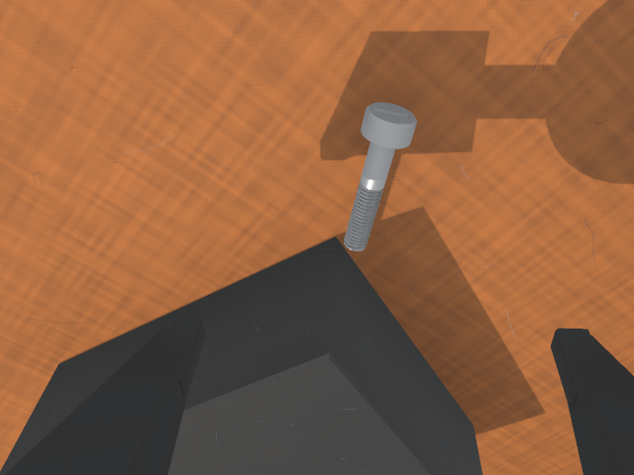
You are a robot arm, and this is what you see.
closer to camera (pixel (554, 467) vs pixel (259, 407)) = pixel (259, 407)
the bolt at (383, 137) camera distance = 16 centimetres
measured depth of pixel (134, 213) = 20 centimetres
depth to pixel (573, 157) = 18 centimetres
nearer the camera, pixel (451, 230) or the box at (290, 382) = the box at (290, 382)
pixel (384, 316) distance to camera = 21 centimetres
